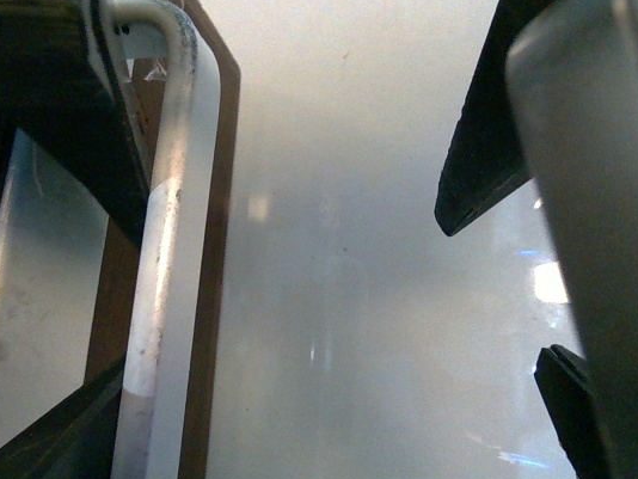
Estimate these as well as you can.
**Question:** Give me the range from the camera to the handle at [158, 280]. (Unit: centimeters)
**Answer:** It's 8.3 centimeters away.

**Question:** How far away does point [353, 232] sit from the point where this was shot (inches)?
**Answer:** Around 10.3 inches.

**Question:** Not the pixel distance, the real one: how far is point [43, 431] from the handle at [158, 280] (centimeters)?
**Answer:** 2.9 centimeters

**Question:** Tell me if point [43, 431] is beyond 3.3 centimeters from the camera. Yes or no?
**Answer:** yes

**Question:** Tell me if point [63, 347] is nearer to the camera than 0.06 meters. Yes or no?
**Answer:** no

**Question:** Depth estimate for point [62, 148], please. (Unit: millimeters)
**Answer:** Around 87 millimeters.

